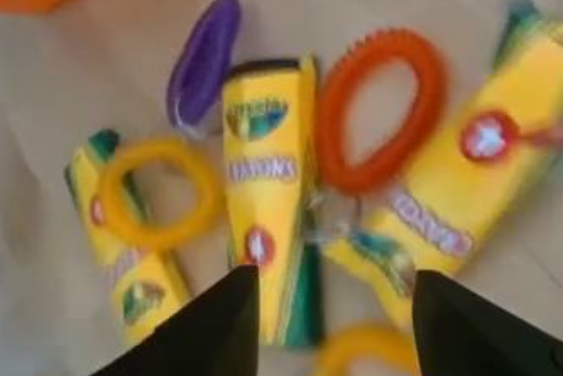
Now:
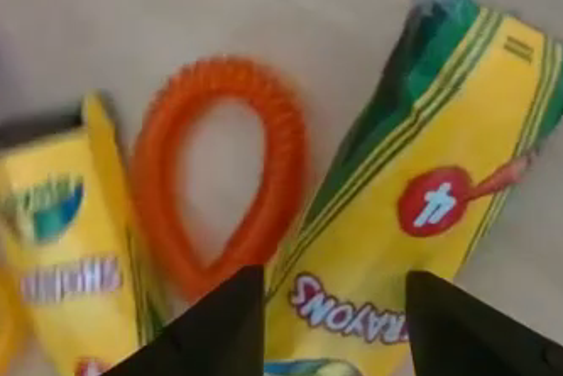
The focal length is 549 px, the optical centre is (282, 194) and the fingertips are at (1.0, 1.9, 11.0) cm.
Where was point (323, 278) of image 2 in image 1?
[409, 182]
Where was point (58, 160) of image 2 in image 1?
[276, 87]
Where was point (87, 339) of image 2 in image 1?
[260, 212]
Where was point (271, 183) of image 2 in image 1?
[410, 124]
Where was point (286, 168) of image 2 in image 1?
[423, 113]
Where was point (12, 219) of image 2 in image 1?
[236, 121]
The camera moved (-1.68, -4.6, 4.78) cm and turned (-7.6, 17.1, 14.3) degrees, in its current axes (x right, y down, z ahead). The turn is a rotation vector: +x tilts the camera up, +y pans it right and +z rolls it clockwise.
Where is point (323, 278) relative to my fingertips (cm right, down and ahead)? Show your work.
Match in image 1: (409, 182)
Lens distortion: small
Corrected for the turn = (409, 182) rotated by (7.6, -17.1, -14.3) degrees = (229, 99)
Shift in y = 99 − 278 = -179 px
Pixels from centre = 99 − 194 = -95 px
Depth = (focal length × move down − pixels from centre × move ahead) ÷ shift = (549 × (-4.6) − (-95) × 4.78) ÷ (-179) = (-2525.4 − (-454.1)) ÷ (-179) = -2071.3 ÷ (-179) = 11.6 cm
Right of the camera = (x − centre x) × depth ÷ focal length = (323 − 282) × 11.6 ÷ 549 = 0.9 cm
Down from the camera = (y − centre y) × depth ÷ focal length = (278 − 194) × 11.6 ÷ 549 = 1.8 cm
From the fingertips = (right, down, depth) − fingertips = (0.9, 1.8, 11.6) − (1.0, 1.9, 11.0) = (-0.1, -0.1, 0.6) cm
Would closing now pinch that exact spot? maybe
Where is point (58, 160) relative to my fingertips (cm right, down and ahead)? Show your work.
Match in image 1: (276, 87)
Lens distortion: small
Corrected for the turn = (276, 87) rotated by (7.6, -17.1, -14.3) degrees = (65, 28)
Shift in y = 28 − 160 = -132 px
Pixels from centre = 28 − 194 = -166 px
Depth = (focal length × move down − pixels from centre × move ahead) ÷ shift = (549 × (-4.6) − (-166) × 4.78) ÷ (-132) = (-2525.4 − (-793.48)) ÷ (-132) = -1731.92 ÷ (-132) = 13.1 cm
Right of the camera = (x − centre x) × depth ÷ focal length = (58 − 282) × 13.1 ÷ 549 = -5.3 cm
Down from the camera = (y − centre y) × depth ÷ focal length = (160 − 194) × 13.1 ÷ 549 = -0.8 cm
From the fingertips = (right, down, depth) − fingertips = (-5.3, -0.8, 13.1) − (1.0, 1.9, 11.0) = (-6.3, -2.7, 2.1) cm
Would closing now pinch that exact spot? no
